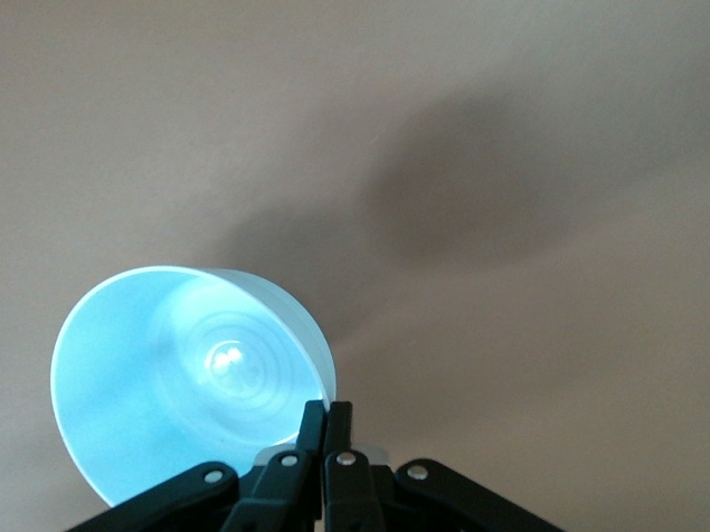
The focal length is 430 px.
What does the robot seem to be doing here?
It seems to be picking up or moving a cup.
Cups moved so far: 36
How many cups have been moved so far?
36 cups
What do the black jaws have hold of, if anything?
A pale blue-white cup, by its rim
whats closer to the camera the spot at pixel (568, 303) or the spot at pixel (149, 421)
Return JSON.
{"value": "spot at pixel (149, 421)"}
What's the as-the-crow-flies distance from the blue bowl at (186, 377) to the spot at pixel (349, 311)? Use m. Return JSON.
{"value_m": 0.164}
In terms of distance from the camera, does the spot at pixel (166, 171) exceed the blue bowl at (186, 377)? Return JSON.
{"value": true}
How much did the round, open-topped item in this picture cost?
The photo doesn't show a price, so I can't tell.
